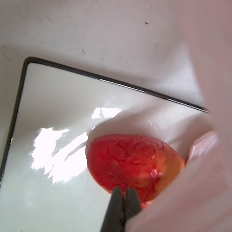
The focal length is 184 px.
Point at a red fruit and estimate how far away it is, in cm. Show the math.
Position in the image: (134, 164)
Endpoints: (88, 149), (172, 179)
Size in the image = sqrt((172 - 88)^2 + (179 - 149)^2) = 89 px
Real size: about 6.7 cm
Distance from the camera = focal length * real size / size in the image = 184 * 6.7 / 89 = 13.9 cm
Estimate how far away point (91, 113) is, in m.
0.150
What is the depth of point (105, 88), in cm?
14.7
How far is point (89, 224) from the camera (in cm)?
16.6
